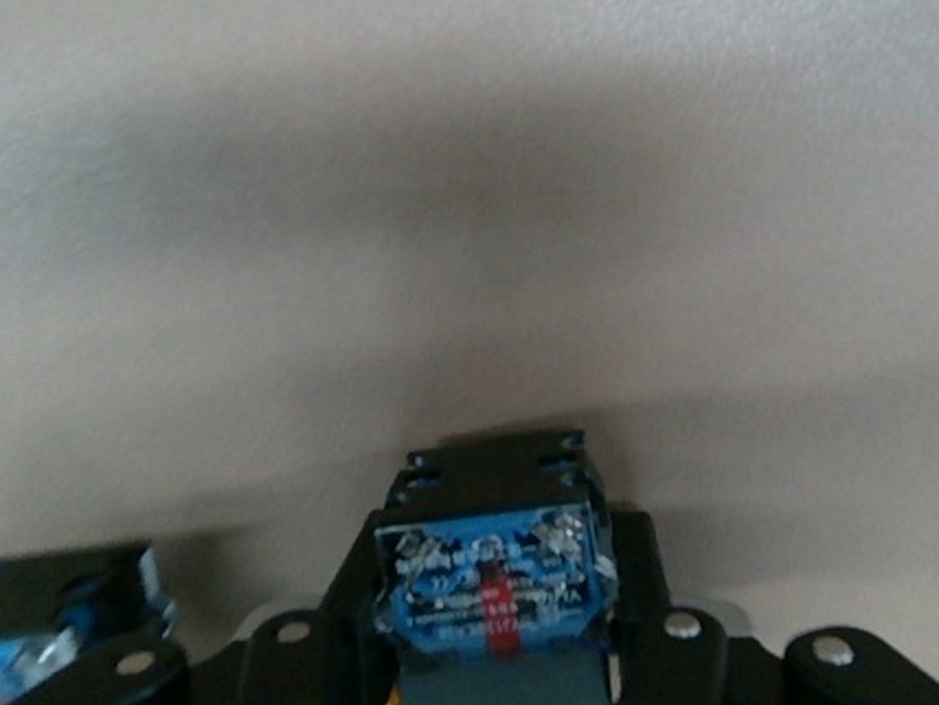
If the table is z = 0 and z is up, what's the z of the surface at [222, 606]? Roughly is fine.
It's 0 inches up.
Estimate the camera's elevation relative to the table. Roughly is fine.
The camera is at 6 inches.
